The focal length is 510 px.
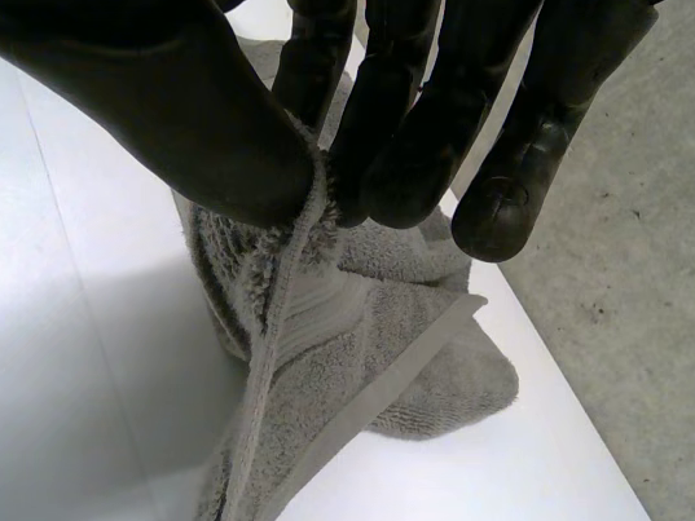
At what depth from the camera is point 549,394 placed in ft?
1.878

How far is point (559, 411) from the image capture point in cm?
56.6

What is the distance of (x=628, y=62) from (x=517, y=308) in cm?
30.7

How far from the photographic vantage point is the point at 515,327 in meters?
0.606

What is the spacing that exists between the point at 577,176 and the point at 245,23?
1.408 ft

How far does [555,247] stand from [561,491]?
28.5 centimetres

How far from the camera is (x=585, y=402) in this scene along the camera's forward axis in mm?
613

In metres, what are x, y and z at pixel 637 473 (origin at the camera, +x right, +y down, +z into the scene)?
(0.330, 0.243, 0.584)

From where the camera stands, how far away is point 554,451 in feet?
1.674

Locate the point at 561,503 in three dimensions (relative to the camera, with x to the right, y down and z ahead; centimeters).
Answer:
(19.4, 22.1, 46.5)

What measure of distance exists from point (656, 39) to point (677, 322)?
310 mm

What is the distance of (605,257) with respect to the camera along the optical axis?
23.60 inches

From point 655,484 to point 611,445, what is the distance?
0.056 meters

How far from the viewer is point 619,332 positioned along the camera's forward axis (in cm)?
59.2

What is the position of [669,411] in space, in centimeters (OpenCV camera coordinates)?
(35.3, 16.6, 56.4)

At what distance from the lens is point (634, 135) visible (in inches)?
22.75

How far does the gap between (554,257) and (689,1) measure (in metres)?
0.303

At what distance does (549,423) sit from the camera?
53.5 cm
